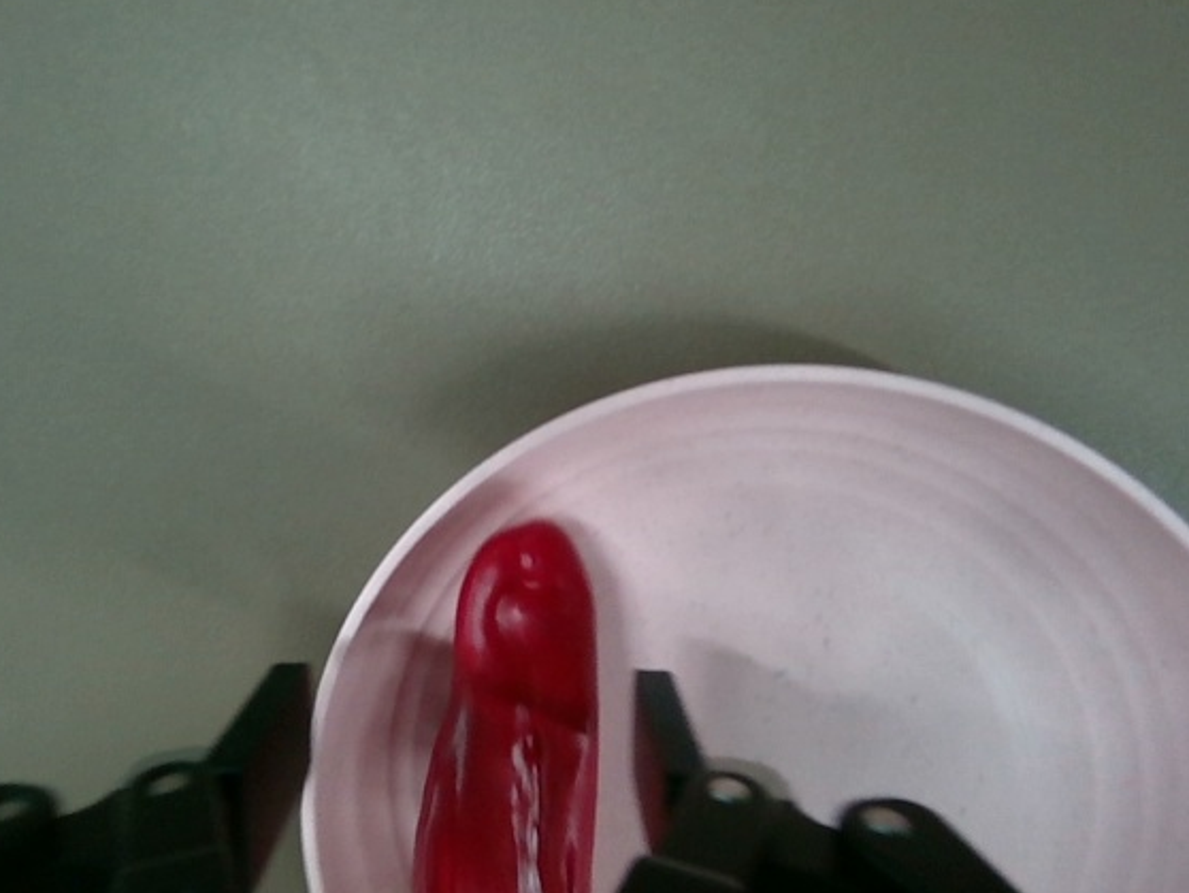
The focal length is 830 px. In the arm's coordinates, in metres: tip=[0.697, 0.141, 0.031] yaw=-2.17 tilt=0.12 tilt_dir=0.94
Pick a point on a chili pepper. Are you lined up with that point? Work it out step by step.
Chili pepper: at (516, 723)
Going straight down, the gripper lands at: (470, 737)
Gap right in the picture ≈ 0.009 m
Gap up in the picture ≈ 0.004 m
Picture right, in the arm's axes = (cos(yaw), sin(yaw)) = (cos(-2.17), sin(-2.17)) = (-0.564, -0.826)
Picture up, in the arm's axes = (-sin(yaw), cos(yaw)) = (0.826, -0.564)
Move = gap right × picture right + gap up × picture up = 0.009 × (-0.564, -0.826) + 0.004 × (0.826, -0.564) = (-0.002, -0.010) m
Goal = tip + move = (0.697, 0.141) + (-0.002, -0.010) = (0.695, 0.131) m
Distance to move = √((-0.002)² + (-0.010)²) = 0.010 m
Lined up (within 0.02 m)? 0.010 < 0.02, so yes
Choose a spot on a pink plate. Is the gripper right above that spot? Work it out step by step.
Pink plate: at (900, 610)
Going straight down, the gripper lands at: (470, 737)
Gap right in the picture ≈ 0.088 m
Gap up in the picture ≈ 0.020 m
Picture right, in the arm's axes = (cos(yaw), sin(yaw)) = (cos(-2.17), sin(-2.17)) = (-0.564, -0.826)
Picture up, in the arm's axes = (-sin(yaw), cos(yaw)) = (0.826, -0.564)
Move = gap right × picture right + gap up × picture up = 0.088 × (-0.564, -0.826) + 0.020 × (0.826, -0.564) = (-0.033, -0.084) m
Goal = tip + move = (0.697, 0.141) + (-0.033, -0.084) = (0.664, 0.057) m
Distance to move = √((-0.033)² + (-0.084)²) = 0.090 m
Lined up (within 0.02 m)? 0.090 ≥ 0.02, so no
